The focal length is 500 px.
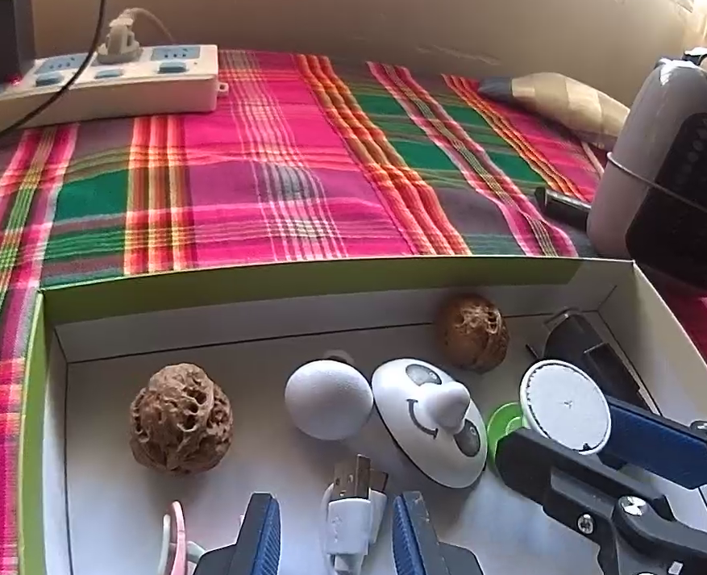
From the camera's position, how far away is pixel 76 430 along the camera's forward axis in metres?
0.130

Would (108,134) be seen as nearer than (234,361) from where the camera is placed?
No

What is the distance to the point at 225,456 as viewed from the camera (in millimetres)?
136

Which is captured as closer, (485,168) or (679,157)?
(679,157)

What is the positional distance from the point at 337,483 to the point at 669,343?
0.160 meters

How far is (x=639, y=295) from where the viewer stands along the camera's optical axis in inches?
8.05

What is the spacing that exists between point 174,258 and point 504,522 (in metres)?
0.158

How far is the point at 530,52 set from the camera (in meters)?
0.517

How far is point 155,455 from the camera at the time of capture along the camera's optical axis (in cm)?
11.3

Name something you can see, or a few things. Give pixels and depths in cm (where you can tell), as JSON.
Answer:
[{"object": "white USB cable", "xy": [352, 559]}, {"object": "green-edged box", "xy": [32, 446], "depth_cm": 9.7}]

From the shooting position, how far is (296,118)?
315mm

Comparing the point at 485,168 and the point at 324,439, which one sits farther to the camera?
the point at 485,168

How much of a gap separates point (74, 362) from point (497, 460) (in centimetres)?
13.9

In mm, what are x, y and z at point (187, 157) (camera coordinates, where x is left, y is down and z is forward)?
(86, -72, 249)

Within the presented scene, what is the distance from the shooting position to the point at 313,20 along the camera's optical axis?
0.455 m

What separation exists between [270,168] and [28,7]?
220 millimetres

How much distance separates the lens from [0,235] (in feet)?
0.612

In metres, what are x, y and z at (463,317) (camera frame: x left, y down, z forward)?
(-0.038, 0.010, 0.168)
